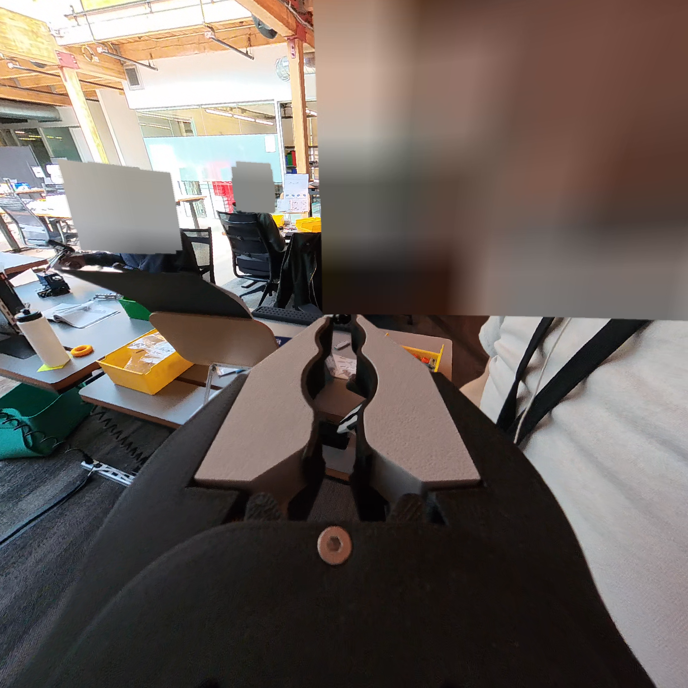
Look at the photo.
the point at (457, 344) camera depth: 252 cm
camera depth of the point at (411, 457): 7 cm
the point at (681, 643) observed depth: 15 cm
depth to the point at (529, 608): 4 cm
the point at (295, 517) depth value: 94 cm
far object the point at (222, 486) vs the point at (6, 303): The point at (6, 303)
